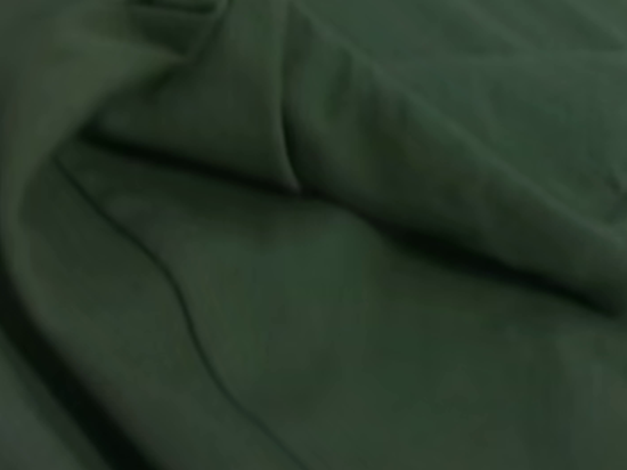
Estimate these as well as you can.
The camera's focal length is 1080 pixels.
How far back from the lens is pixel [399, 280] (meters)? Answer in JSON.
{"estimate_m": 0.276}

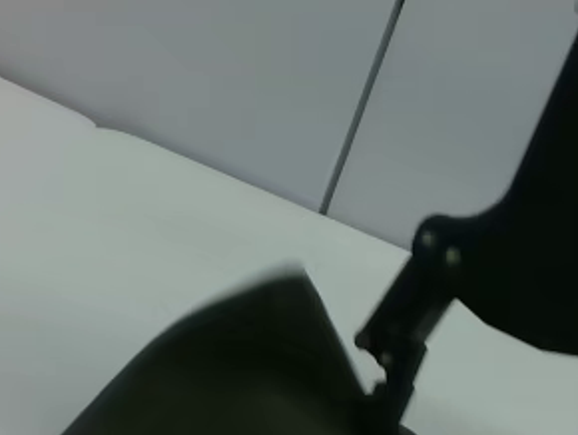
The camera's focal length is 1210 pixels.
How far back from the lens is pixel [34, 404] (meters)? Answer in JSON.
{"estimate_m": 0.465}

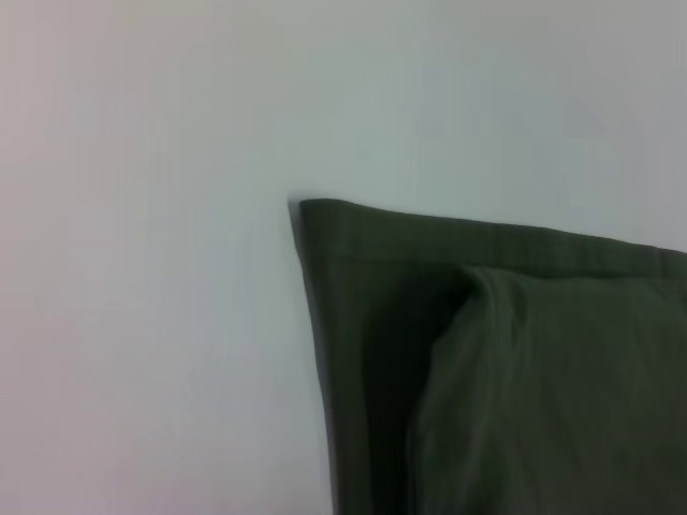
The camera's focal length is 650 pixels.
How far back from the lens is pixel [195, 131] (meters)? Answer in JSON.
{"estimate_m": 0.201}

